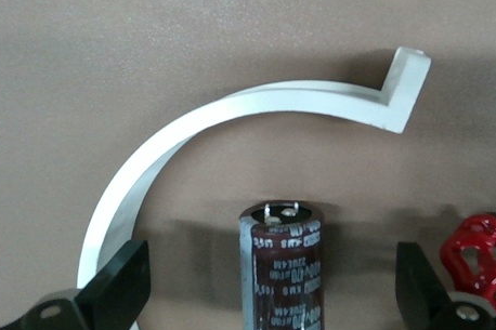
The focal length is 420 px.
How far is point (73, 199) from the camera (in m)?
0.171
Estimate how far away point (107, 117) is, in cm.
16.6
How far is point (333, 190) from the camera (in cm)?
16.2
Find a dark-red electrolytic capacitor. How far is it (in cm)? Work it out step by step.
Location: (282, 275)
Endpoints: (241, 281), (321, 279)
Apparent size = √((321 − 241)² + (281 − 279)²) = 80 px
Physical size ≈ 2.7 cm
Distance from the camera = focal length × physical size / apparent size = 420 × 2.7 / 80 = 14.2 cm
